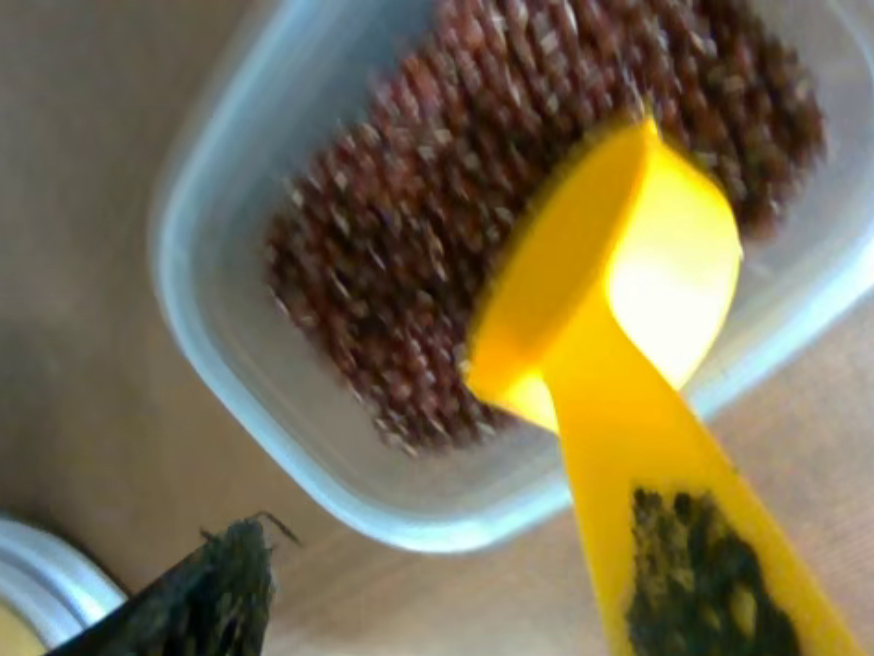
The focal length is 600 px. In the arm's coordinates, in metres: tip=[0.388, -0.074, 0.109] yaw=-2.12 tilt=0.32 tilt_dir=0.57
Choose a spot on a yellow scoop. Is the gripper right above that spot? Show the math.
Yellow scoop: at (636, 278)
Spot straight below the gripper: (546, 341)
Error right in the picture: about 0.025 m
Error up in the picture: about 0.039 m
Picture right, in the arm's axes = (cos(yaw), sin(yaw)) = (cos(-2.12), sin(-2.12)) = (-0.522, -0.853)
Picture up, in the arm's axes = (-sin(yaw), cos(yaw)) = (0.853, -0.522)
Move = error right * picture right + error up * picture up = 0.025 * (-0.522, -0.853) + 0.039 * (0.853, -0.522) = (0.020, -0.042) m
New position = tip + move = (0.388, -0.074) + (0.020, -0.042) = (0.408, -0.116) m
Length of the move = sqrt(0.020^2 + (-0.042)^2) = 0.047 m
Lined up (within 0.02 m)? 0.047 >= 0.02, so no
